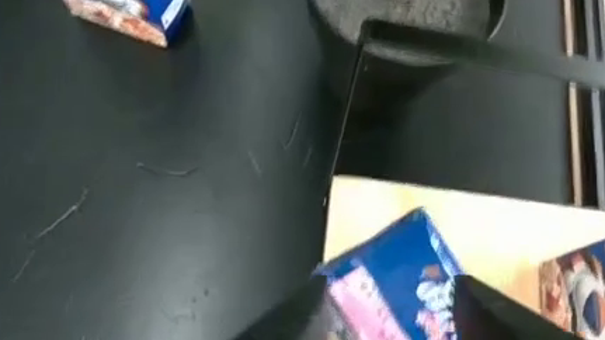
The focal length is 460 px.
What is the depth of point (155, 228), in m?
0.30
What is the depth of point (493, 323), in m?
0.08
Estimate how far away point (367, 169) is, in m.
0.33
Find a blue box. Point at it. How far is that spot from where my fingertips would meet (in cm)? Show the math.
Where the fingertips would meet: pixel (402, 303), depth ≈ 10.9 cm
Blue box: pixel (134, 2), depth ≈ 29.1 cm
Forward = object depth − fingertip depth = 29.1 − 10.9 = 18.2 cm
Right of the fingertips ≈ -15.4 cm
Down from the fingertips ≈ -16.1 cm
Total distance = √(forward² + right² + down²) = √(18.2² + (-15.4)² + (-16.1)²) = 28.8 cm
